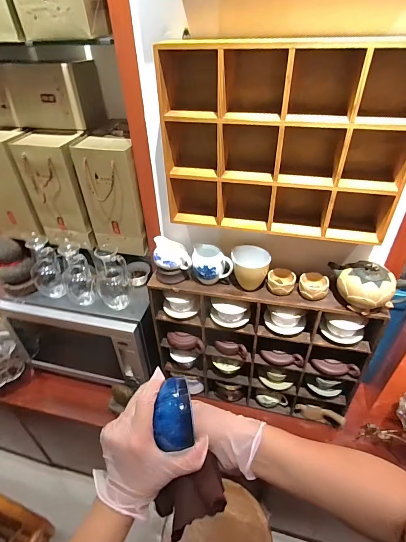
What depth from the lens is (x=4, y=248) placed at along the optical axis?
868 mm

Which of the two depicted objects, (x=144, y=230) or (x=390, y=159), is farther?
(x=144, y=230)

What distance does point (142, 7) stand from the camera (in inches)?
19.82

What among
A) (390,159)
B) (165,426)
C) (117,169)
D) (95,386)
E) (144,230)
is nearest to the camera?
(165,426)

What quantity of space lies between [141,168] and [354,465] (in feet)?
2.030

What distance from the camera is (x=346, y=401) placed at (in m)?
0.825

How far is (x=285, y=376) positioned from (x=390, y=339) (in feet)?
0.939

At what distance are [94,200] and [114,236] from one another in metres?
0.104

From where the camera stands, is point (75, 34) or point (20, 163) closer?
point (75, 34)

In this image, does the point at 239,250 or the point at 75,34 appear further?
the point at 239,250

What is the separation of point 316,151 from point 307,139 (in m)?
0.027

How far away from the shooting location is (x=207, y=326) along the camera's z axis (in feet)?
2.550

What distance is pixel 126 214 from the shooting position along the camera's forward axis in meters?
0.740

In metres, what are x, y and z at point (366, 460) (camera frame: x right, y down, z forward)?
(0.185, 0.214, 0.360)

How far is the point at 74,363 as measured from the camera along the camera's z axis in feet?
4.239

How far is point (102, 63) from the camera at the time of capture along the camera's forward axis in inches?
29.72

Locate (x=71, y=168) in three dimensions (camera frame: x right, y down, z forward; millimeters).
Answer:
(-290, -226, 702)

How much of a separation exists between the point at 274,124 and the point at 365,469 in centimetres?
47.4

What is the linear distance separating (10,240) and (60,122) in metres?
0.354

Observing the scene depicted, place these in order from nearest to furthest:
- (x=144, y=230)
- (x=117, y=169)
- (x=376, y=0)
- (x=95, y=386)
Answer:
(x=376, y=0) < (x=117, y=169) < (x=144, y=230) < (x=95, y=386)

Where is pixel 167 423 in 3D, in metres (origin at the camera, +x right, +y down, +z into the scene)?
(-0.039, 0.165, 0.345)

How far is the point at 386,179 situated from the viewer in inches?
21.65

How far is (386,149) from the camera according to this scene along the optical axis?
1.725 ft
